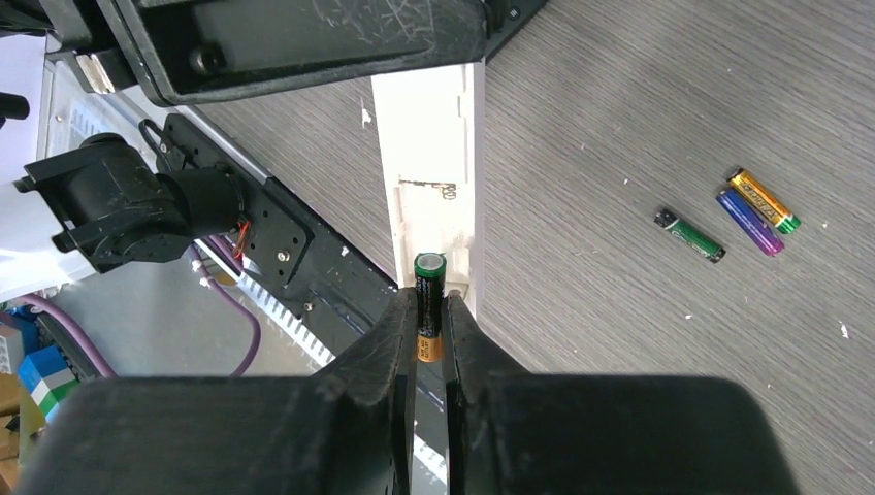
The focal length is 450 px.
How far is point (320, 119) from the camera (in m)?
0.368
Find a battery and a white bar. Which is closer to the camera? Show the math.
Battery: at (731, 198), depth ≈ 24.9 cm
White bar: at (429, 100), depth ≈ 12.4 cm
Compare the depths: 12.4 < 24.9
Closer: white bar
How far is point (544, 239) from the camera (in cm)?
31.2
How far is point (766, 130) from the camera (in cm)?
24.1
